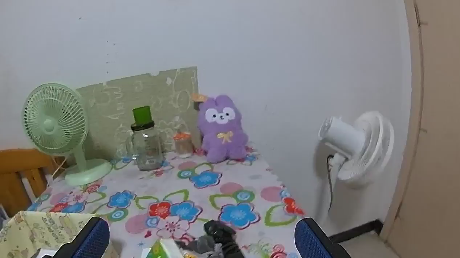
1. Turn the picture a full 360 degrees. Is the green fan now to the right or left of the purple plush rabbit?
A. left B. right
A. left
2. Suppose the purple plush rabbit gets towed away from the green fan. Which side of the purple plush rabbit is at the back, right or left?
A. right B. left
B. left
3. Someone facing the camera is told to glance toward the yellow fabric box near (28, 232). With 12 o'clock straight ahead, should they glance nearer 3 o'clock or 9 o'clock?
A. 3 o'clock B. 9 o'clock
A. 3 o'clock
